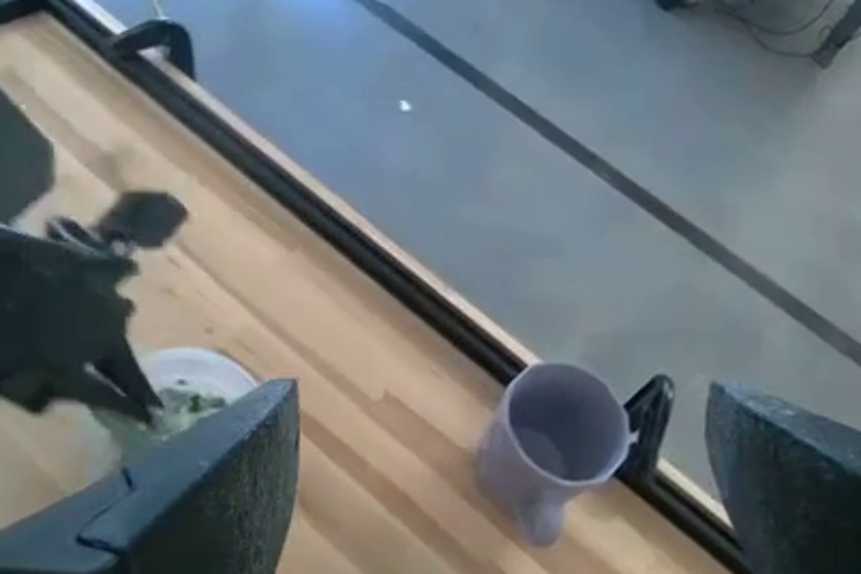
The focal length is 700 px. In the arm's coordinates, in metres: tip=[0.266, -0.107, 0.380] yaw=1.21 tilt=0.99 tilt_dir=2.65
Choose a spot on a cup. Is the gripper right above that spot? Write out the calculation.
Cup: pixel (557, 437)
Going straight down, the gripper lands: below the picture
Gap right in the picture ≈ 0.144 m
Gap up in the picture ≈ 0.159 m
Picture right, in the arm's axes = (cos(yaw), sin(yaw)) = (cos(1.21), sin(1.21)) = (0.353, 0.936)
Picture up, in the arm's axes = (-sin(yaw), cos(yaw)) = (-0.936, 0.353)
Move = gap right × picture right + gap up × picture up = 0.144 × (0.353, 0.936) + 0.159 × (-0.936, 0.353) = (-0.098, 0.191) m
New position = tip + move = (0.266, -0.107) + (-0.098, 0.191) = (0.168, 0.084) m
Length of the move = √((-0.098)² + 0.191²) = 0.215 m
Lined up (within 0.02 m)? 0.215 ≥ 0.02, so no
